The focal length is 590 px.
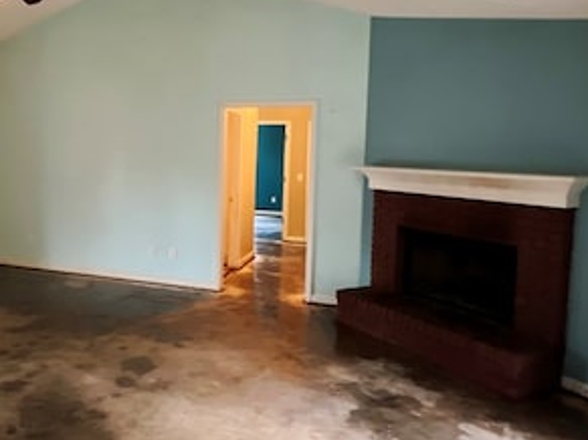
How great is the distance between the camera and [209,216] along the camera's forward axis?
6.10 m

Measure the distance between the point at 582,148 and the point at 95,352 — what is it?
370cm

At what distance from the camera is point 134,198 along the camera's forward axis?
625 centimetres

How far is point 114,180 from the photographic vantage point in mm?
6270

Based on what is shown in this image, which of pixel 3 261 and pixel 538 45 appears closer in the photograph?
pixel 538 45

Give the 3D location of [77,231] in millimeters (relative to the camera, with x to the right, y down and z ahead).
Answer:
(-2517, 135, 6476)

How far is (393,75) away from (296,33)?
1.00 meters

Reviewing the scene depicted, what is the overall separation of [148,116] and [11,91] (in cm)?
187

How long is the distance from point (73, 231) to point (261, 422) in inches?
156

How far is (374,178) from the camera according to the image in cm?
526

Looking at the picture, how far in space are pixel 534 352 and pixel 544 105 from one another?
1.74m

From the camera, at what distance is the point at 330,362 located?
446 centimetres

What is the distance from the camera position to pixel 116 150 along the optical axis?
20.4 feet

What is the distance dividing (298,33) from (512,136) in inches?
81.7

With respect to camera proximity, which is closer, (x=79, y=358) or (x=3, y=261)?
(x=79, y=358)

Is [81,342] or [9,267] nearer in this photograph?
[81,342]

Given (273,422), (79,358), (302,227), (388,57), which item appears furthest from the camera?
(302,227)

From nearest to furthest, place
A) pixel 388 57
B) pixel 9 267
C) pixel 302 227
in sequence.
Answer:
pixel 388 57
pixel 9 267
pixel 302 227

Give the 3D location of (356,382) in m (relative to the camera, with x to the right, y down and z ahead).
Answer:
(0.36, 1.06, 4.14)

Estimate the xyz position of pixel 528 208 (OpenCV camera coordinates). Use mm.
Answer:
(1529, -94, 4512)

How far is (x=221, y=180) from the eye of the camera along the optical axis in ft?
19.8

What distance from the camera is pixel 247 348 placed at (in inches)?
182

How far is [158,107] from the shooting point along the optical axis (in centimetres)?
606
